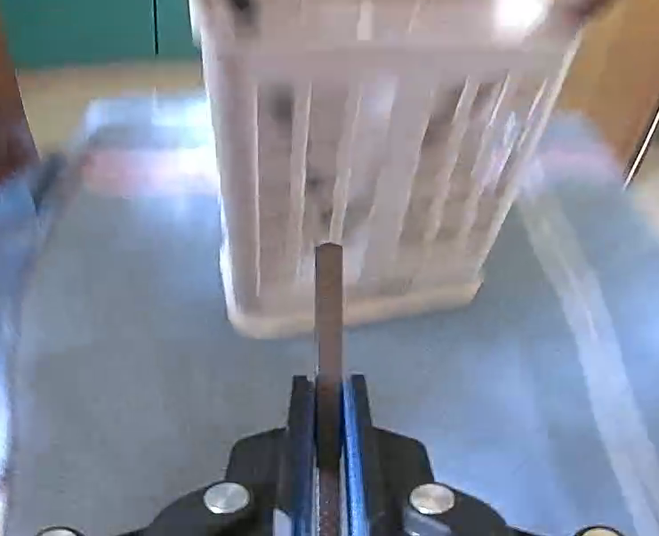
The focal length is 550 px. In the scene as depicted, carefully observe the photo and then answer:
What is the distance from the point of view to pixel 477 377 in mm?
247

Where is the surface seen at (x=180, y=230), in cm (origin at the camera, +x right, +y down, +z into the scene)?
(-8.2, -2.1, 29.0)

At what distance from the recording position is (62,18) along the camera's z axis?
1075mm

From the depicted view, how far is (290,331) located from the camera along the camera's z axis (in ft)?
0.847

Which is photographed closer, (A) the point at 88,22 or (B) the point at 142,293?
(B) the point at 142,293

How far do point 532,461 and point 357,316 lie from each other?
0.108 m

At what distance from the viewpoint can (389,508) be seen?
0.080 m

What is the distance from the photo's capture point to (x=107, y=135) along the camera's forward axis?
1.047ft

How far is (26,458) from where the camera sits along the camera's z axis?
0.609ft

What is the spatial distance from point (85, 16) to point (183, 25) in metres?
0.239

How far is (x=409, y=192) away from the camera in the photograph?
0.216 metres

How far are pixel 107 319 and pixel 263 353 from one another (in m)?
0.076

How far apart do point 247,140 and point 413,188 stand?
72 mm

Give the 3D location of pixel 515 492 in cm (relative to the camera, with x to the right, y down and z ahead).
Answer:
(7.8, 9.4, 20.6)

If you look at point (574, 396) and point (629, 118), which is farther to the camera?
point (629, 118)

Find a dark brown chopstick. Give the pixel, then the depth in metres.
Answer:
(329, 308), 0.145 metres

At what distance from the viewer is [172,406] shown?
0.222 meters

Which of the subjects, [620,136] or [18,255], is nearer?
[18,255]
